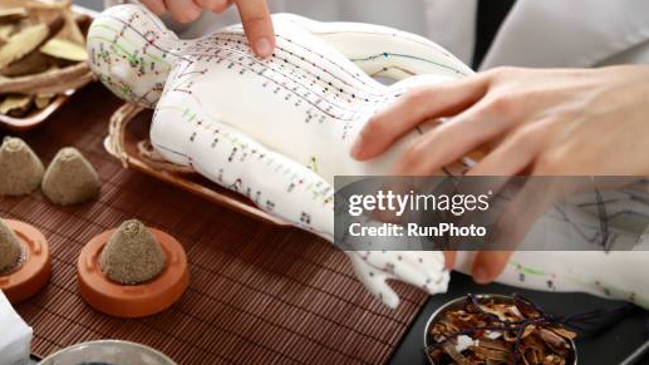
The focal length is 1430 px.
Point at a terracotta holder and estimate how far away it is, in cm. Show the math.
Location: (132, 294)
Endpoints: (78, 282), (188, 277)
Size in the image = sqrt((188 - 78)^2 + (282 - 277)^2) = 110 px
Actual size: about 6.0 cm
Depth = focal length * actual size / size in the image = 1430 * 6.0 / 110 = 78.0 cm
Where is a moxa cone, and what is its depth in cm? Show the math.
Location: (132, 255)
Endpoints: (106, 275), (155, 237)
Size in the image = sqrt((155 - 106)^2 + (275 - 237)^2) = 62 px
Actual size: about 3.3 cm
Depth = focal length * actual size / size in the image = 1430 * 3.3 / 62 = 76.1 cm
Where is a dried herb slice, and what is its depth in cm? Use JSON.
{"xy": [15, 48], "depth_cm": 93.7}
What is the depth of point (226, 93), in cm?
71.4
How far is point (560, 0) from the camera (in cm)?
90.6
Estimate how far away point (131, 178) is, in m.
0.865
